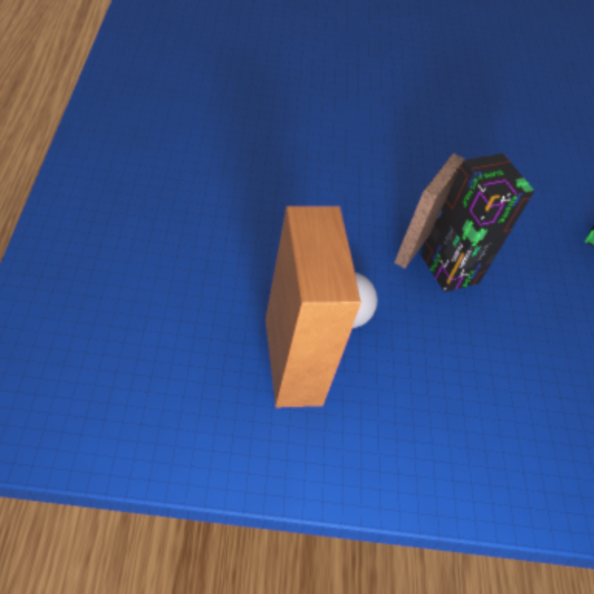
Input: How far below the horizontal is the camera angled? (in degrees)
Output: 52°
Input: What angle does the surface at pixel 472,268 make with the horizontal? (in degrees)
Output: 90°
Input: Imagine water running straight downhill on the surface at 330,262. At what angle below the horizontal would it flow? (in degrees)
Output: 0°
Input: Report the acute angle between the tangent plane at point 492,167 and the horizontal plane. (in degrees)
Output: 0°
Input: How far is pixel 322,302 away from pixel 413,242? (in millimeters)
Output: 251 millimeters
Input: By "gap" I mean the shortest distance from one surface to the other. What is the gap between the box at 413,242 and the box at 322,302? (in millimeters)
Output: 130 millimeters
